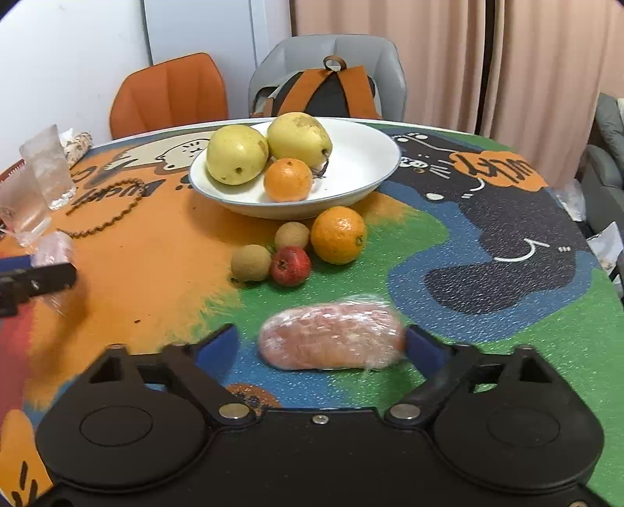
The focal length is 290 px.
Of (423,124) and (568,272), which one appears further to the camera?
(423,124)

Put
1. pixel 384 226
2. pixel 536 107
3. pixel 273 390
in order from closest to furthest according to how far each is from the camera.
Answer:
pixel 273 390 < pixel 384 226 < pixel 536 107

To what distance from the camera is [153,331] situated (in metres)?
0.170

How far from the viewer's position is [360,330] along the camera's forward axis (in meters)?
0.145

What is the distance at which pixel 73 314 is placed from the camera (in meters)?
0.176

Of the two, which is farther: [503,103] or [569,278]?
[503,103]

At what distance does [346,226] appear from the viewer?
187 millimetres

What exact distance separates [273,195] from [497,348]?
0.678ft

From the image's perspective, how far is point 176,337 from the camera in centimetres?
16.6

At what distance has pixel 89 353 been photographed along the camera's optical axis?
15.2 cm

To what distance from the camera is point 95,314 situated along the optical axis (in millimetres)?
177

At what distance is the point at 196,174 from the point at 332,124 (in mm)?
175

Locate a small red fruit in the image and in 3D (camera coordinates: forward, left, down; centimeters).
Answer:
[290, 266], at (18.1, 1.9, 0.6)

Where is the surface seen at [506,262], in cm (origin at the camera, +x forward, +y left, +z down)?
(20.3, -15.3, 0.4)

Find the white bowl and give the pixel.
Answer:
(371,183)

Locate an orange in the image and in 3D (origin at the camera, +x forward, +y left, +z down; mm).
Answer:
(287, 179), at (235, 27, -64)

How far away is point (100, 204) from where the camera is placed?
0.304 metres

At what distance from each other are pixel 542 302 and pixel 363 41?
834mm

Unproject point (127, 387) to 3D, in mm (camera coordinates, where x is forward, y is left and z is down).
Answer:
(56, 48, 33)

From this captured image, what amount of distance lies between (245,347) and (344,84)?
70.7cm
